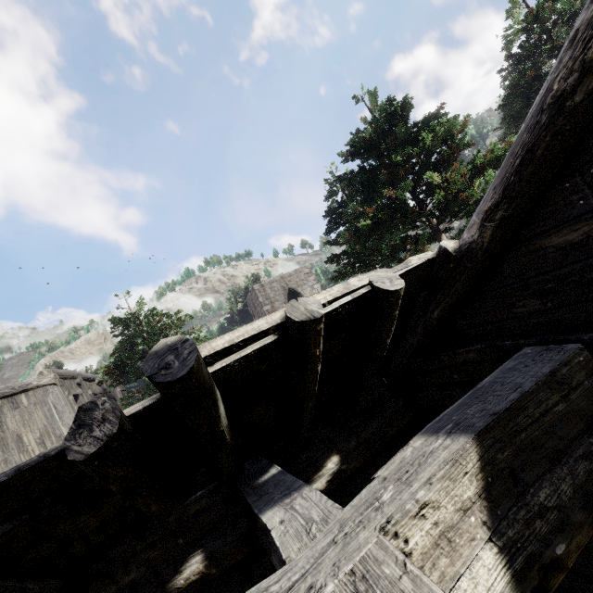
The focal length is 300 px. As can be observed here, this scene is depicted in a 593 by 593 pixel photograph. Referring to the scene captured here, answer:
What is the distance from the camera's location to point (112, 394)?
607 inches

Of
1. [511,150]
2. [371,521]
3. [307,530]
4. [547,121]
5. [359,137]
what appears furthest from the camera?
[359,137]

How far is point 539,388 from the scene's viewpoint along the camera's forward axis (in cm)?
185

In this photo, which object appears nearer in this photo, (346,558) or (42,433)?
(346,558)

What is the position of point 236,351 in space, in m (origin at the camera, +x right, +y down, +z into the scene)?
(-0.42, 0.39, 2.09)

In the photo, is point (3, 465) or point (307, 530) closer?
point (307, 530)

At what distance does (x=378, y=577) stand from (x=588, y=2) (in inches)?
126

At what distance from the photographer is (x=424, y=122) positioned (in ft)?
29.4

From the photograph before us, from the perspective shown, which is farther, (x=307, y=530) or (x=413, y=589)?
(x=307, y=530)

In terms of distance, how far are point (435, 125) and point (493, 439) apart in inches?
360

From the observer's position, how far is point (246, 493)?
8.51 ft

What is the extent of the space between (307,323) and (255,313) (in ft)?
89.1

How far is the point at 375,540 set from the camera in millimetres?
1279

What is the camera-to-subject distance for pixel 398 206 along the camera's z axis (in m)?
8.70

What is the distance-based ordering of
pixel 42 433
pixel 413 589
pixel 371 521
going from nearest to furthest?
pixel 413 589 < pixel 371 521 < pixel 42 433

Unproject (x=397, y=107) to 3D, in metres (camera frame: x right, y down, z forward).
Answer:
(2.84, -5.29, 8.31)

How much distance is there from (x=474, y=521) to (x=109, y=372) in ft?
43.2

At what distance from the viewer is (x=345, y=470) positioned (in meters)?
3.77

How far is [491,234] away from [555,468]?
1.73m

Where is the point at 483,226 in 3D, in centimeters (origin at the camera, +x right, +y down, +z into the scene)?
(159, -60, 253)

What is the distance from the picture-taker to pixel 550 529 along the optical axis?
1548 mm

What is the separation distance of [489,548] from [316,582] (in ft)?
2.97

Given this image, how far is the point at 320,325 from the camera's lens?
208cm
